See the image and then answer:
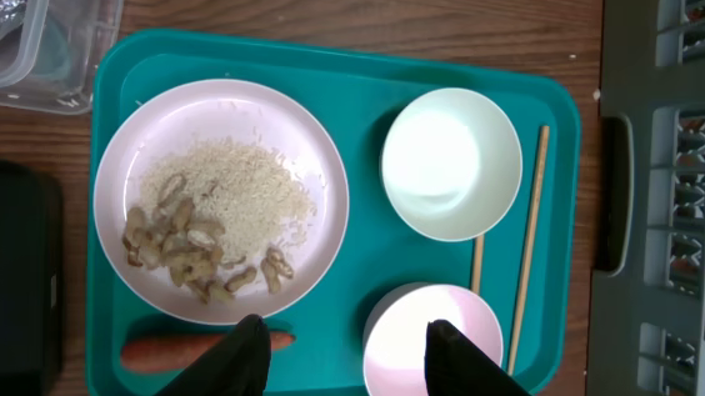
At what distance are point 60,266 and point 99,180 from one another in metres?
0.08

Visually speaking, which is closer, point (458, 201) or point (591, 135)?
point (458, 201)

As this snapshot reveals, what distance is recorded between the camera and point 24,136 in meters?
0.29

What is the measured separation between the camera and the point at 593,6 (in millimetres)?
392

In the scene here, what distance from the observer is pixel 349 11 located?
338 millimetres

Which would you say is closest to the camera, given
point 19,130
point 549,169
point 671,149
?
point 19,130

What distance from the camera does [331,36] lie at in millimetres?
336

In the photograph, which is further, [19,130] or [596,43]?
[596,43]

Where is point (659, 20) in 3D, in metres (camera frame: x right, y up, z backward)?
(0.259, 0.150, -0.340)

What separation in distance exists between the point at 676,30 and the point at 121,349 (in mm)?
501

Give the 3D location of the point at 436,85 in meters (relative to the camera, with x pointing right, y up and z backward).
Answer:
(0.074, 0.099, -0.357)

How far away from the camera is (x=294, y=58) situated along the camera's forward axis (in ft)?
1.05

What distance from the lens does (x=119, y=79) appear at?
0.973ft

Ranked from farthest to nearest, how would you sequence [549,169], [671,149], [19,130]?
[549,169], [671,149], [19,130]

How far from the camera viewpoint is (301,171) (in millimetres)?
332

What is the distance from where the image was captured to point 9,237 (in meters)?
0.29

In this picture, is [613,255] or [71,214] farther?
[613,255]

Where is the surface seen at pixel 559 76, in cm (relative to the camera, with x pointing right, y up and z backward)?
(19.9, 11.7, -38.9)

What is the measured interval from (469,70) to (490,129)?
2.20 inches

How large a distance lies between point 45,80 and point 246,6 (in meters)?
0.15

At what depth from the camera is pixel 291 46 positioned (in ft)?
1.03

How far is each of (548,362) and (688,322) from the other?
0.12 metres

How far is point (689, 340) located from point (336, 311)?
28.8cm
